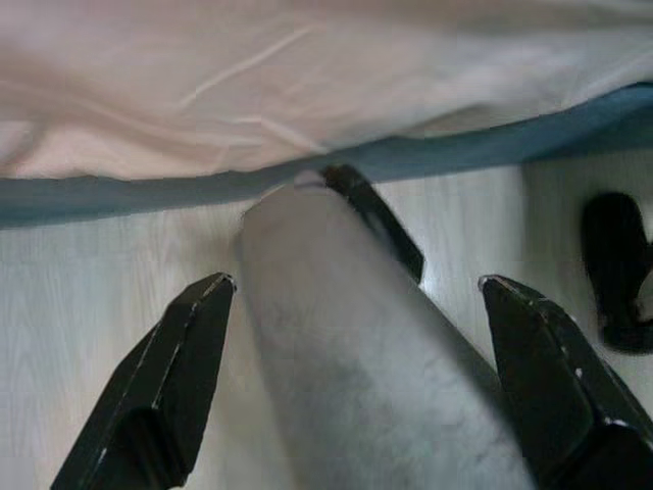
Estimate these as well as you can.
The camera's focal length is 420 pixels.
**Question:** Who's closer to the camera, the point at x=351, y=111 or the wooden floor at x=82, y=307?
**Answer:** point at x=351, y=111

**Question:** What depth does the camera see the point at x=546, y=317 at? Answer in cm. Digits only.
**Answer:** 8.3

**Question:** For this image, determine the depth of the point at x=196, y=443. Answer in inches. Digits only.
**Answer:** 3.2

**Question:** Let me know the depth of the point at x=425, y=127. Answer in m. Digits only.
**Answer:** 0.271

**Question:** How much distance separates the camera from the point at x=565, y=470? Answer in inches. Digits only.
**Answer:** 2.9

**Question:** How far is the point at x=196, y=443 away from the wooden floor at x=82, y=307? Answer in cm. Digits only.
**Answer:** 49.6

